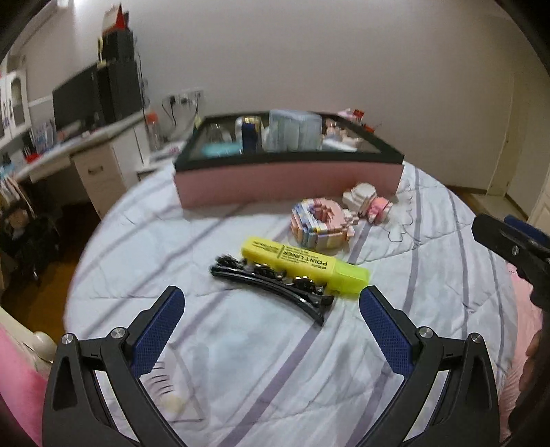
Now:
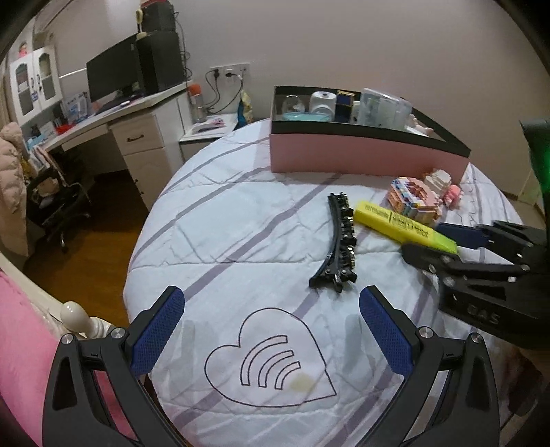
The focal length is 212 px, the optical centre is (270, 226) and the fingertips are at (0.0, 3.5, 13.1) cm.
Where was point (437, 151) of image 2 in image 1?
[358, 163]
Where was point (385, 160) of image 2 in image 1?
[295, 182]
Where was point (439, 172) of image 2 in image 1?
[360, 186]
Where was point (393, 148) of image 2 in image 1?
[302, 169]
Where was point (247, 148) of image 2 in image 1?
[169, 184]
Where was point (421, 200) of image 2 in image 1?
[324, 223]
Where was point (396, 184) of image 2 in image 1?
[297, 208]
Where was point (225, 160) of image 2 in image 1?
[146, 199]
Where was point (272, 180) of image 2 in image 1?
[178, 218]
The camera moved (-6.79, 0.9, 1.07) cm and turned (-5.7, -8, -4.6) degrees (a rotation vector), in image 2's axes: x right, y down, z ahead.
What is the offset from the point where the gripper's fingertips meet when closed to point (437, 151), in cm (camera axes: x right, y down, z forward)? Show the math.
In image 1: (358, 163)
Lens distortion: too large to triangulate
Estimated depth ≈ 18.6 cm
Right of the camera ≈ 20.5 cm
Down from the camera ≈ -9.2 cm
From the fingertips = (right, down, depth) - fingertips = (20.5, -9.2, 18.6) - (0.0, 3.5, 13.1) = (20.5, -12.7, 5.5) cm
If I closed now, would that point be between the fingertips? no
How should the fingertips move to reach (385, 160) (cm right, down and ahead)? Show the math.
In image 1: (295, 182)
Lens distortion: too large to triangulate
Estimated depth ≈ 20.6 cm
Right of the camera ≈ 13.0 cm
Down from the camera ≈ -7.5 cm
From the fingertips = (right, down, depth) - fingertips = (13.0, -7.5, 20.6) - (0.0, 3.5, 13.1) = (13.0, -11.0, 7.5) cm
If I closed now, would that point be between the fingertips? no
